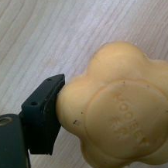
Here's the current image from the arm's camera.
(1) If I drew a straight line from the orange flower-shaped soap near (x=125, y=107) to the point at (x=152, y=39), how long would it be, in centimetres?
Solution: 7.6 centimetres
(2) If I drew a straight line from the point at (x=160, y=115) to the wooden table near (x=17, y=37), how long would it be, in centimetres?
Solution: 11.7 centimetres
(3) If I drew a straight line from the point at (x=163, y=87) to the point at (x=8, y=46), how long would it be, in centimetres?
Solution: 11.8 centimetres
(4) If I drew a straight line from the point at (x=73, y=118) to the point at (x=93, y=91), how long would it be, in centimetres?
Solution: 1.3 centimetres
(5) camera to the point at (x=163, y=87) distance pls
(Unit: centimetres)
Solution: 5.9 centimetres
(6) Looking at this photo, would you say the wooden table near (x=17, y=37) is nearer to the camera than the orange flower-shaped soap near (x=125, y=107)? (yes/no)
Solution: no
